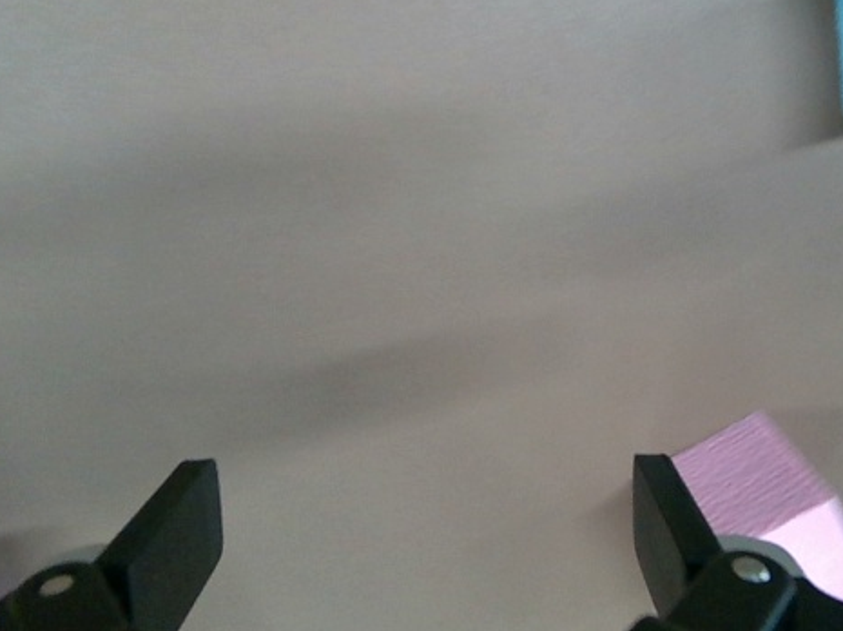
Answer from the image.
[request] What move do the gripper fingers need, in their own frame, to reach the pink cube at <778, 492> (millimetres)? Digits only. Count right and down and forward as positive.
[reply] [130, 61, 100]
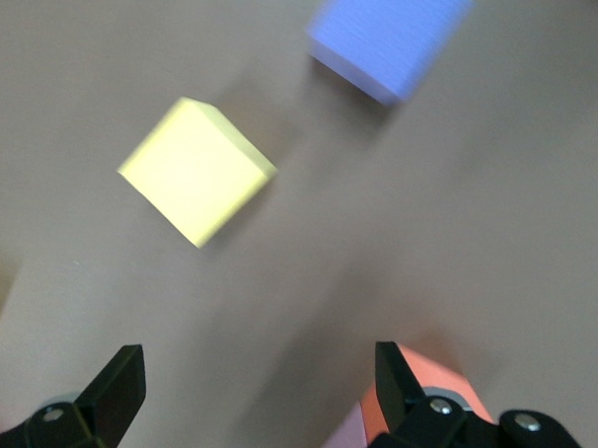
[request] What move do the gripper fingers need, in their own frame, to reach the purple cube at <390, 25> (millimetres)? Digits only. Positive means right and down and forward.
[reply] [64, -147, 52]
